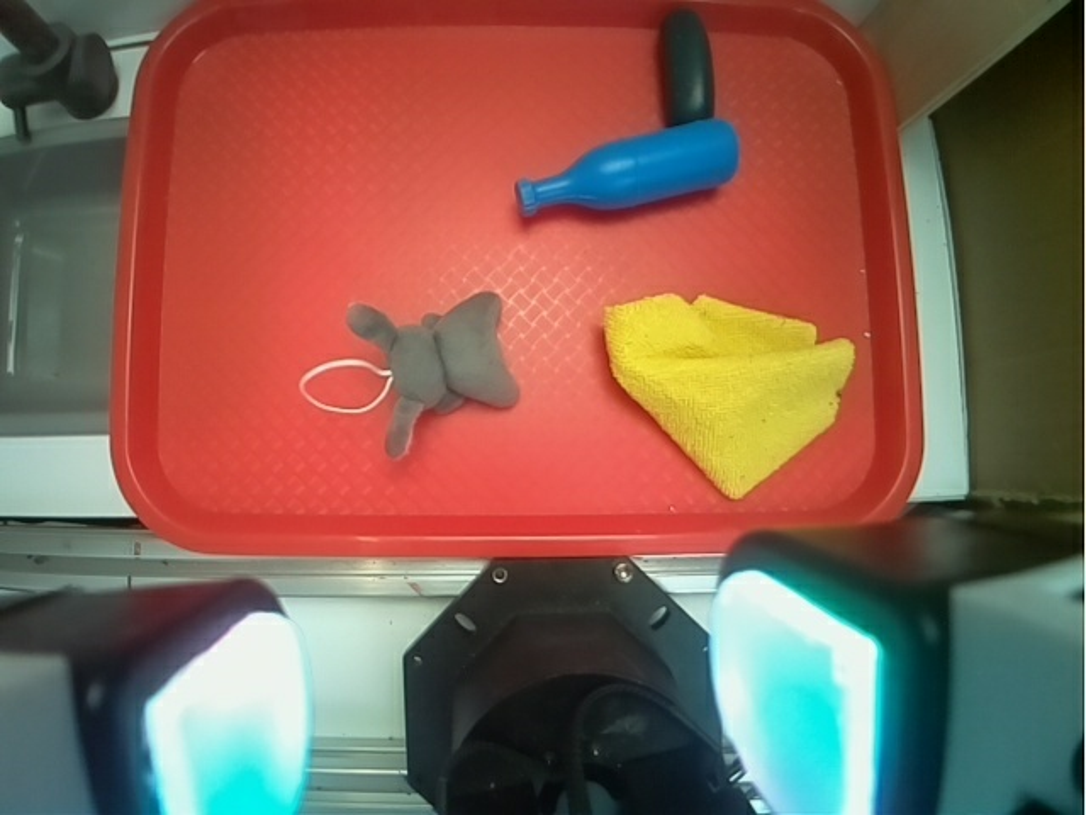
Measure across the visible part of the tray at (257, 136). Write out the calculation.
Physical size ≈ 41.4 cm
Edge pixels: (117, 278), (910, 278)
Size in pixels = 910 − 117 = 793 px
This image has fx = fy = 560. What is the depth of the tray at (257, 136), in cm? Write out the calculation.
Distance from the camera = focal length × physical size / size in pixels = 560 × 41.4 / 793 = 29.2 cm
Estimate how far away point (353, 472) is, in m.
0.285
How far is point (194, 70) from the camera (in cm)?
29.7
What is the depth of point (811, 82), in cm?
30.3
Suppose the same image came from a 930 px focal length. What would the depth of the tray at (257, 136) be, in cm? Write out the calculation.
Distance from the camera = focal length × physical size / size in pixels = 930 × 41.4 / 793 = 48.6 cm
